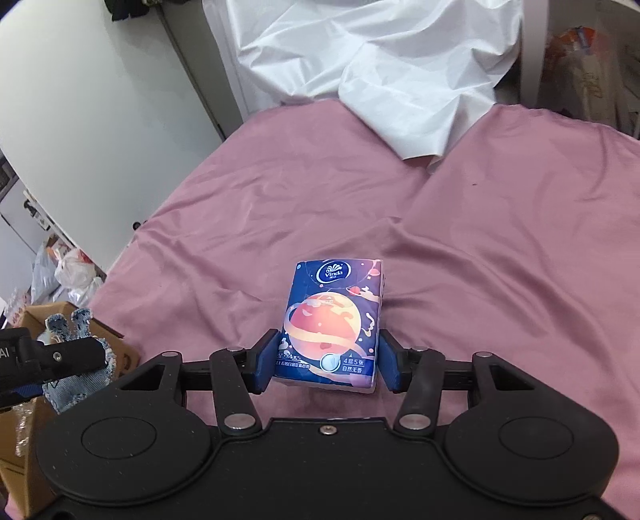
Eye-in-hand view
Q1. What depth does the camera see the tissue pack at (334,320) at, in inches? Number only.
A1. 5.0

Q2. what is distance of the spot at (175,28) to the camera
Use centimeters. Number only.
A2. 90.2

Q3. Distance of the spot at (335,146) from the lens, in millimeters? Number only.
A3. 334

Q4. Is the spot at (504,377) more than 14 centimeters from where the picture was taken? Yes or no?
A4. no

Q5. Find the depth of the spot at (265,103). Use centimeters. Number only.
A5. 62.6

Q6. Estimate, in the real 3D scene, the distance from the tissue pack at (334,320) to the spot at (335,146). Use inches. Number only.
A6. 10.4

